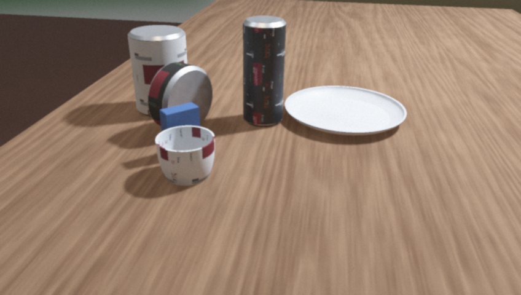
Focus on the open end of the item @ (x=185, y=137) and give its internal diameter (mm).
57
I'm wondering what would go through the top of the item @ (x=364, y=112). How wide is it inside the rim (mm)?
159
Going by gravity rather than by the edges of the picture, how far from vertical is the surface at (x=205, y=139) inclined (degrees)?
3
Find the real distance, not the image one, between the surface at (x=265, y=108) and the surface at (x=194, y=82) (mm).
95
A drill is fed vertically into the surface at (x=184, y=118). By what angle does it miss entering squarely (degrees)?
90
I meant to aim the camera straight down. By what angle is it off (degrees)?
62
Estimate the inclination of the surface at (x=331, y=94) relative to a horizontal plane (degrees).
26
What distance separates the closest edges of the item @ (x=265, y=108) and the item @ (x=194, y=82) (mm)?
40
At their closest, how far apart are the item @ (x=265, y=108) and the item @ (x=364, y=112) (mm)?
5
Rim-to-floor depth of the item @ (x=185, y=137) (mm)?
40
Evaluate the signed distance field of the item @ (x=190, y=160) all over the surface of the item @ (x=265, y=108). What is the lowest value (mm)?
109
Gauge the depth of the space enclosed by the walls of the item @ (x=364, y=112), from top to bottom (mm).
12
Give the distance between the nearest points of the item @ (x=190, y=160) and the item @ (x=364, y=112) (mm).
140
